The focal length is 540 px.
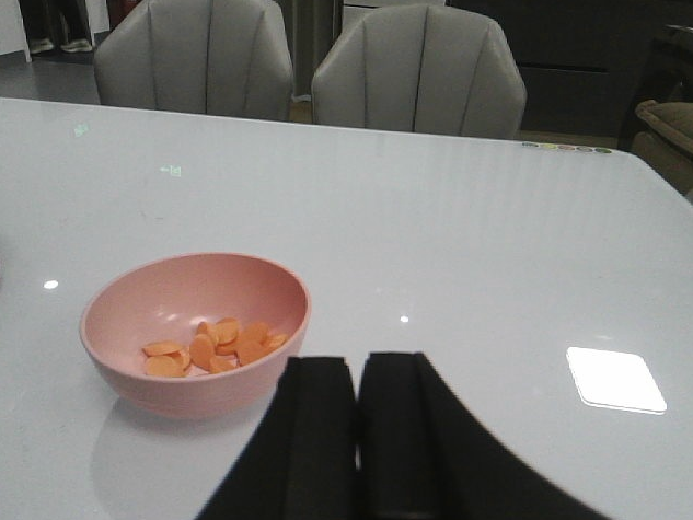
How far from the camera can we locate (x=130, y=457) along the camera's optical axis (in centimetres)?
30.4

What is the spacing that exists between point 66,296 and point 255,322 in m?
0.164

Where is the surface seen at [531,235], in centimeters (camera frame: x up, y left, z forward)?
(2.6, -19.6, 57.3)

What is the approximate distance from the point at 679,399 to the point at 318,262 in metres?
0.297

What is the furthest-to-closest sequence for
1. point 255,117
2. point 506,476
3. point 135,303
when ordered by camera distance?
point 255,117, point 135,303, point 506,476

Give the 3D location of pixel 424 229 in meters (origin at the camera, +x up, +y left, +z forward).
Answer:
(0.033, -0.083, 0.576)

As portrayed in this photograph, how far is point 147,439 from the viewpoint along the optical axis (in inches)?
12.39

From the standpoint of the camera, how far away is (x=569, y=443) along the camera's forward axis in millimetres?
330

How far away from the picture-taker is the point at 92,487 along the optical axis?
286 mm

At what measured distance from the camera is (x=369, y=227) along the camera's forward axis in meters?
0.571

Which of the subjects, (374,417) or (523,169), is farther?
(523,169)

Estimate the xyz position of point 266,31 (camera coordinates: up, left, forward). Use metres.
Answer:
(0.539, 0.188, 1.264)

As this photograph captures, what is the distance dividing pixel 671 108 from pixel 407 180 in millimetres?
1117

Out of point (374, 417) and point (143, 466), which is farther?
point (143, 466)

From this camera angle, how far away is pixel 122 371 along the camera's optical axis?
0.912 feet

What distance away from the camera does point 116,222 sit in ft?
1.803

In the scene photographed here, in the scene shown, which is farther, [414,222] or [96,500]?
[414,222]

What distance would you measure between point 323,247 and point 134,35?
103.8 cm

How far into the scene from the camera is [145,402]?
29.4cm

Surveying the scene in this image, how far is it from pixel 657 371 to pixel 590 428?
0.092 meters

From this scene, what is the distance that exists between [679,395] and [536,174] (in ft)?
1.393

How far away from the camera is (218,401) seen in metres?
0.290

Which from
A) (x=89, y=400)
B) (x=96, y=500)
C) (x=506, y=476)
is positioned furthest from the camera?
(x=89, y=400)
